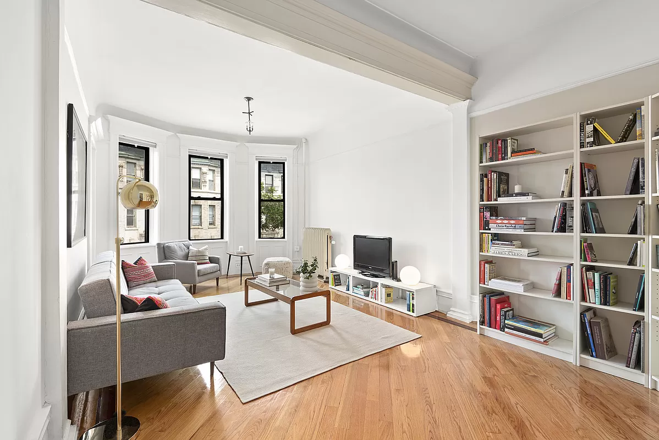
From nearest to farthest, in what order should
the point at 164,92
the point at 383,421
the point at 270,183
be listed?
the point at 383,421
the point at 164,92
the point at 270,183

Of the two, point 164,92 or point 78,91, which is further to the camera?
point 164,92

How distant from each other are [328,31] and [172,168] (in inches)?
183

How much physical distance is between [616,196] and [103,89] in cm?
583

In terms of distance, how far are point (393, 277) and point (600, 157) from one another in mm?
2722

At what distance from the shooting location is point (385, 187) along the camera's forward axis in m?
5.14

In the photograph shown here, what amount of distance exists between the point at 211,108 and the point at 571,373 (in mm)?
5501

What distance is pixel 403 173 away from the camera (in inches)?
190

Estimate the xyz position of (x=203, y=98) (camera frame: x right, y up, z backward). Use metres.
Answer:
(-1.83, 1.76, -4.74)

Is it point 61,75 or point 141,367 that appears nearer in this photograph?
point 61,75

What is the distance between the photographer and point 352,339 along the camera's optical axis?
3.39 metres

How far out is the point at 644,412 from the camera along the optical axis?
212 cm

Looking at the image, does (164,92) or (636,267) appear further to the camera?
(164,92)

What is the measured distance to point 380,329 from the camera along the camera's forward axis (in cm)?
367

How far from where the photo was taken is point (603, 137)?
8.92 ft

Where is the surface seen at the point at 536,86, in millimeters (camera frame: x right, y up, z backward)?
(2039, 1314, -3225)

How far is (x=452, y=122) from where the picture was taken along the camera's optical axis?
4.07 m

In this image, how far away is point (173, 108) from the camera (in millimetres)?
5215

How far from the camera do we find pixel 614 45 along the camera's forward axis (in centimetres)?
272

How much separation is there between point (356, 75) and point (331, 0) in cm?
134

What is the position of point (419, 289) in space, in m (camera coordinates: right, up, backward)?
(1.14, -0.88, -4.16)

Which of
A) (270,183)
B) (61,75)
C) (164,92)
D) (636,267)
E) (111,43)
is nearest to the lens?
(61,75)

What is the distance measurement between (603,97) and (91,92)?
573 cm
